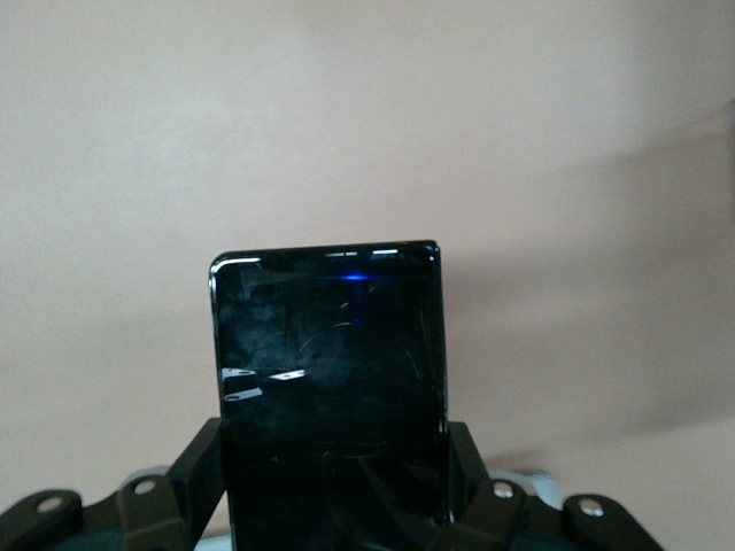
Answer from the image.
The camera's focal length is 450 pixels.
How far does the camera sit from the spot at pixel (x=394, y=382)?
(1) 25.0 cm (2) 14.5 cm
(2)
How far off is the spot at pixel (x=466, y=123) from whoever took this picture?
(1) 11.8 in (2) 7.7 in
(1)
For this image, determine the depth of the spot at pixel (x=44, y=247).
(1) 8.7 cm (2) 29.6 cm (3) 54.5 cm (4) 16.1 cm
(2)
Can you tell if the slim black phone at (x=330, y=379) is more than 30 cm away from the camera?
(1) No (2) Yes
(1)
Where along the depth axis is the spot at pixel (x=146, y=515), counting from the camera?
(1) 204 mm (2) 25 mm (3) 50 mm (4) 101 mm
(4)
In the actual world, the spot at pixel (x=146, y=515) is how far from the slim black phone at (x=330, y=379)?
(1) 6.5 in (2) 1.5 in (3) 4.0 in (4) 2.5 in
(4)
